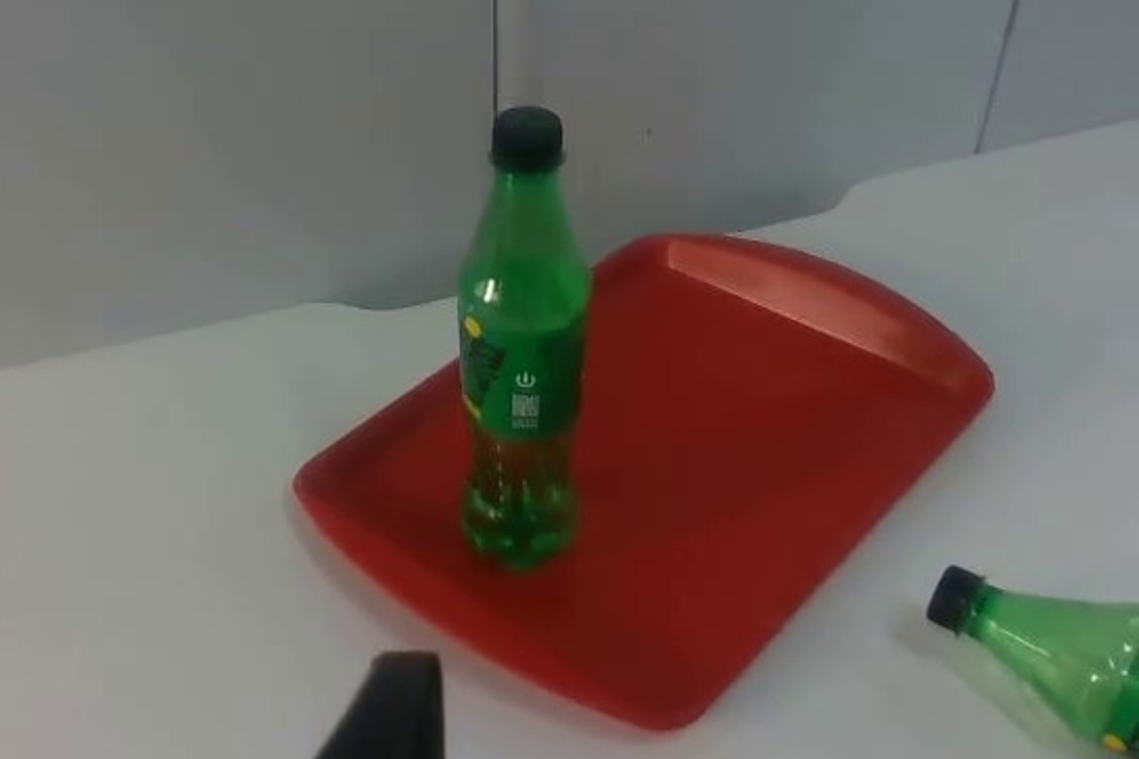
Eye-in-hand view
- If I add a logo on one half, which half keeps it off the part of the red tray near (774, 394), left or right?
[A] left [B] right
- [A] left
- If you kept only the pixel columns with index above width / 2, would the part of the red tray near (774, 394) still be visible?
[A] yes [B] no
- [A] yes
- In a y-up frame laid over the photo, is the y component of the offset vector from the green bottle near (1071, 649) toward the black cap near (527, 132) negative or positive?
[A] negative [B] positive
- [B] positive
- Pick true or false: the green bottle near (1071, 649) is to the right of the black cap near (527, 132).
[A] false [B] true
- [B] true
